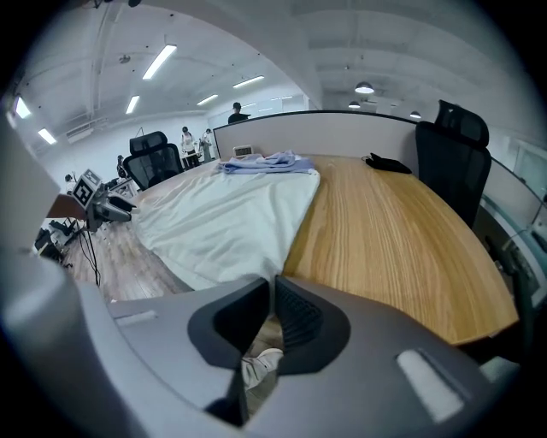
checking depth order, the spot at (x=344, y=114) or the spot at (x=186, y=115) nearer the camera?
The spot at (x=344, y=114).
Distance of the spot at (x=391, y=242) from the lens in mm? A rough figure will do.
Approximately 134 millimeters.
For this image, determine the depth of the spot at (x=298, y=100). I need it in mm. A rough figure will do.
Approximately 3764 millimeters.
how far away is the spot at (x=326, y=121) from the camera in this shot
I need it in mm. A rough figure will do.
Approximately 585 millimeters.
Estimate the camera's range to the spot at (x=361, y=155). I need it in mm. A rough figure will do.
Approximately 605 millimeters.
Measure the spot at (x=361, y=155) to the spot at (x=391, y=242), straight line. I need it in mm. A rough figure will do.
Approximately 682 millimeters.
